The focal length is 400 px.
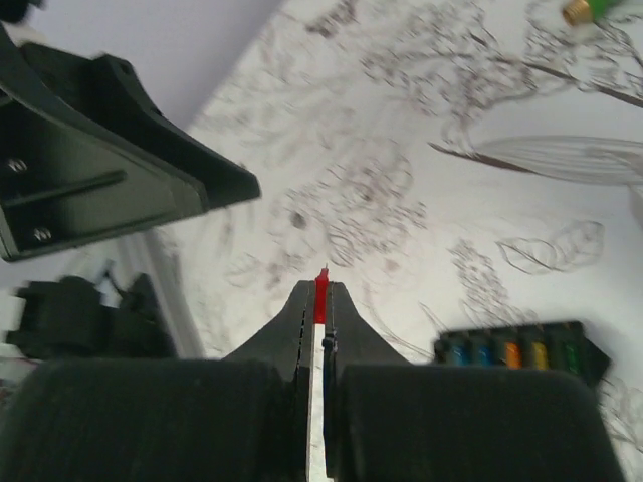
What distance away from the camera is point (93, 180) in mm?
160

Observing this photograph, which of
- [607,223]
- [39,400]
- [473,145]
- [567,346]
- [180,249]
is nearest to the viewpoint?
[39,400]

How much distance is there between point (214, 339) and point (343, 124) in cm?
28.5

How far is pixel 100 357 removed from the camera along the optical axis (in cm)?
44.5

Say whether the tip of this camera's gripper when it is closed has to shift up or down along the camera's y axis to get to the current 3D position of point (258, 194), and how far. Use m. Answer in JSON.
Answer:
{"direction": "up", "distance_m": 0.044}

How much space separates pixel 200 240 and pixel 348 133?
24.7 centimetres

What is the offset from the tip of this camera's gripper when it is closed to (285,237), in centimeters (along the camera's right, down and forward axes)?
(-3.7, -2.4, 28.7)

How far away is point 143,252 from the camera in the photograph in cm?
57.8

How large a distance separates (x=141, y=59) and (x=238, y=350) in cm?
63.1

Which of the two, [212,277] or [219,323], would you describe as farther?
[212,277]

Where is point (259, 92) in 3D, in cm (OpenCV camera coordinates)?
(-9.3, -21.4, 56.0)

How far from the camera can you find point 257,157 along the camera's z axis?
1.688 ft

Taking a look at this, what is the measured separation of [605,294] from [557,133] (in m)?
0.127

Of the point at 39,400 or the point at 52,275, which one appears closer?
the point at 39,400

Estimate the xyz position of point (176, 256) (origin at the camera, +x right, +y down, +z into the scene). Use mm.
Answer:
(-209, 19, 555)

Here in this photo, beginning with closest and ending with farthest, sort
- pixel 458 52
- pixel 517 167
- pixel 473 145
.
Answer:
pixel 517 167
pixel 473 145
pixel 458 52

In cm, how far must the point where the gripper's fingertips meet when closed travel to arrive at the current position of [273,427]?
10.4

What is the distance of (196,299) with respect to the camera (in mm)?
496

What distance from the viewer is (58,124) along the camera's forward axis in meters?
0.151

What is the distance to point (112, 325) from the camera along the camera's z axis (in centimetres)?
46.4

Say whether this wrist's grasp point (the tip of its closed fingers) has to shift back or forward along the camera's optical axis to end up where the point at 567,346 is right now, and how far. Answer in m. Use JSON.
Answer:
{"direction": "forward", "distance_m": 0.076}

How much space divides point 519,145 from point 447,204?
72 mm

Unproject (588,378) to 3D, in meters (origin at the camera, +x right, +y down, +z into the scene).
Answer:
(0.149, 0.076, 0.221)

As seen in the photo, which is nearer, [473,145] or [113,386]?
[113,386]

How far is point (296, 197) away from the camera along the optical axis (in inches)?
17.57

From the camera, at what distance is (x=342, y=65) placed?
474mm

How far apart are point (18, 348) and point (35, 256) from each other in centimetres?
30.0
